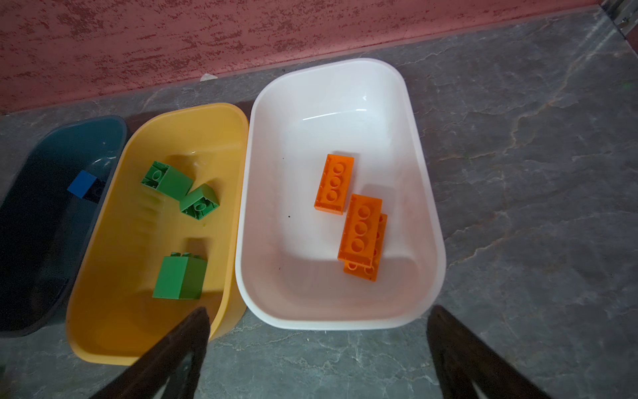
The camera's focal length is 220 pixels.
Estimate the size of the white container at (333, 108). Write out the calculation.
Actual span: about 24.3 cm
Opposite edges: (321, 65), (347, 329)
Apparent span = sqrt((347 - 321)^2 + (329 - 65)^2) = 265 px
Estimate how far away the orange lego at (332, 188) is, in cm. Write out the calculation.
Actual span: about 6.5 cm
Opposite edges: (328, 211), (340, 155)
Apparent span = sqrt((340 - 328)^2 + (211 - 155)^2) = 57 px
Distance from the camera = focal length * actual span / apparent span = 220 * 6.5 / 57 = 25.1 cm
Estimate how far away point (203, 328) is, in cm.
9.3
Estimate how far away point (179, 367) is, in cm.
7.9
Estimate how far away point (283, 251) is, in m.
0.247
